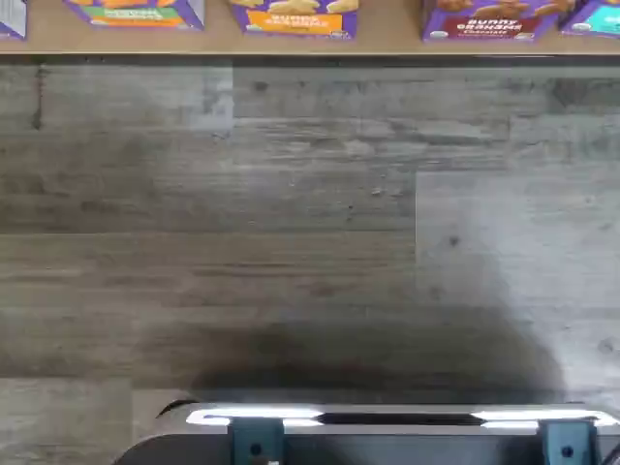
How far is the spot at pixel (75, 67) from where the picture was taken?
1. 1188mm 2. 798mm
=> 2.
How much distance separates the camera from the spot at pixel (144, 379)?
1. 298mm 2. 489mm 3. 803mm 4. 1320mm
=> 3.
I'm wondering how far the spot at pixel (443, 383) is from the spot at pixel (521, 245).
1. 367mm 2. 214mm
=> 2.
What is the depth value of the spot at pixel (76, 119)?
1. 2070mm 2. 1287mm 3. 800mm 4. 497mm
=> 3.
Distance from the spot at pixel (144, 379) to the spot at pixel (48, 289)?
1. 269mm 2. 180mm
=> 2.
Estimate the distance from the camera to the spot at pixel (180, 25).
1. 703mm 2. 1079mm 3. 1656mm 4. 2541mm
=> 1.
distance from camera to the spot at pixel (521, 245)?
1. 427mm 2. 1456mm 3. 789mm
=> 3.
